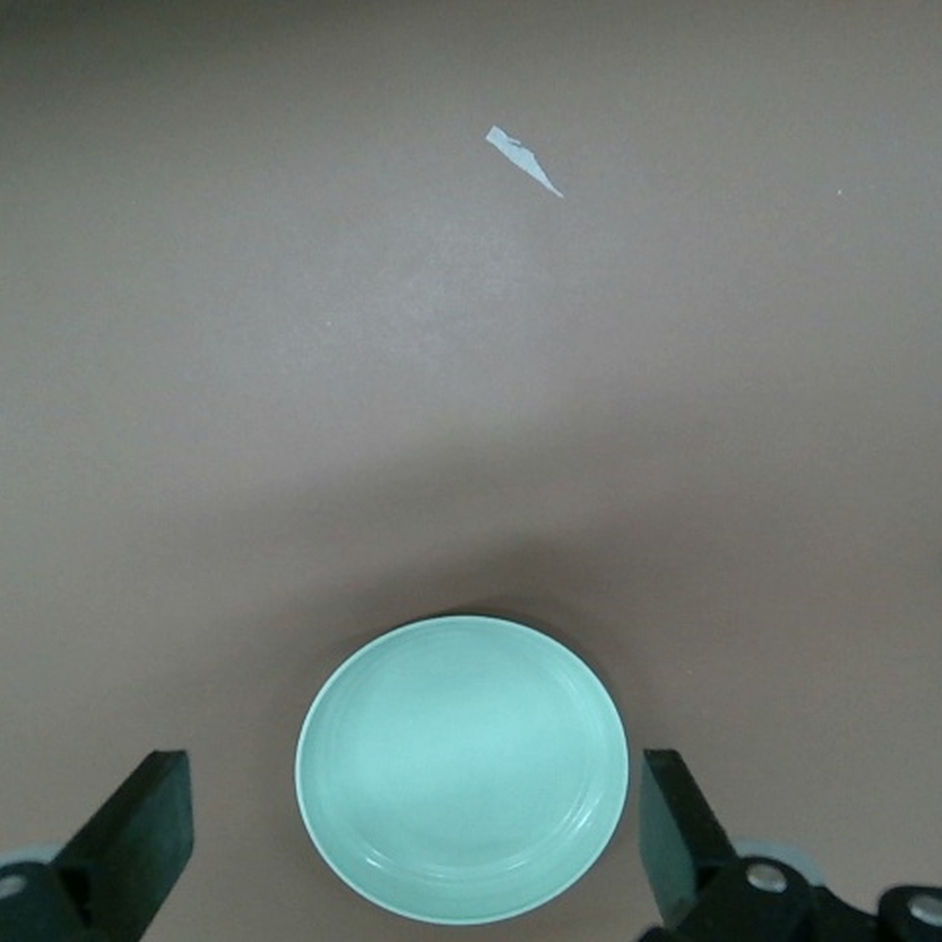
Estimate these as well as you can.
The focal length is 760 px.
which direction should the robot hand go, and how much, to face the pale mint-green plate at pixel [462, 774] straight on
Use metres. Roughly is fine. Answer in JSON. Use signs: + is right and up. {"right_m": 0.01, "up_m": -0.15}
